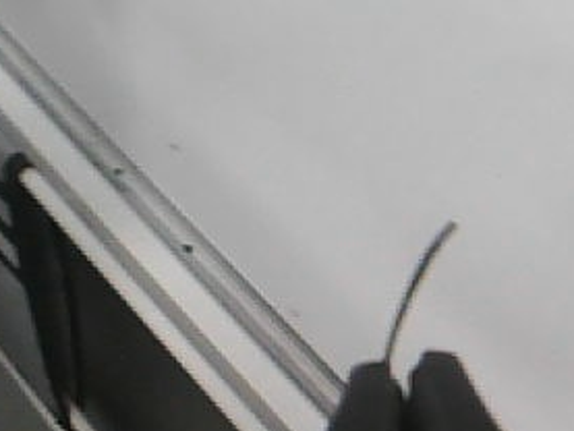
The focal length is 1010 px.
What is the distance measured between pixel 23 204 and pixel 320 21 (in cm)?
34.7

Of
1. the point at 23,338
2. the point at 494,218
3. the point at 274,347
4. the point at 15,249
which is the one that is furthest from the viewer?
the point at 23,338

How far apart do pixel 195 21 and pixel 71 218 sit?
0.790 feet

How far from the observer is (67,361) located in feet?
2.33

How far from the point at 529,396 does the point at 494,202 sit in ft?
0.19

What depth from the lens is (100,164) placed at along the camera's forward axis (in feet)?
1.36

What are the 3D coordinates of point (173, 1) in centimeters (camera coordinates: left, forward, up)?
(3.3, 30.3, 6.3)

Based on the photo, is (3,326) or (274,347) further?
(3,326)

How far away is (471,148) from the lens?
22.9 cm

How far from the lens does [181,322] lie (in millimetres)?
428

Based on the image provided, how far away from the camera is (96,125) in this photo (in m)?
0.41

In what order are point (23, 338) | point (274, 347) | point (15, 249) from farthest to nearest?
1. point (23, 338)
2. point (15, 249)
3. point (274, 347)

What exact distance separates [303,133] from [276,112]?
1.1 centimetres

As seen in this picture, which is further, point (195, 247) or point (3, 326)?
point (3, 326)

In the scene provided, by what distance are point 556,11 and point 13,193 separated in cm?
41.6

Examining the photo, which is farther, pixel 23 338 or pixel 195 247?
pixel 23 338

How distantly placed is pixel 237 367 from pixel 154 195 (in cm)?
7.5

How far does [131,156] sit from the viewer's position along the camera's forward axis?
39.5cm

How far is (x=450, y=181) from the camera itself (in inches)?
9.49

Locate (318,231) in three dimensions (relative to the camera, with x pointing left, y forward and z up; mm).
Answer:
(-9, 303, -5)

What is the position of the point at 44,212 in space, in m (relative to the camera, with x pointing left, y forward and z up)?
(0.130, 0.573, 0.002)

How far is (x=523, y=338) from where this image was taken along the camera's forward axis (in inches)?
9.79

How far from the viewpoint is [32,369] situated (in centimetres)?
74.6
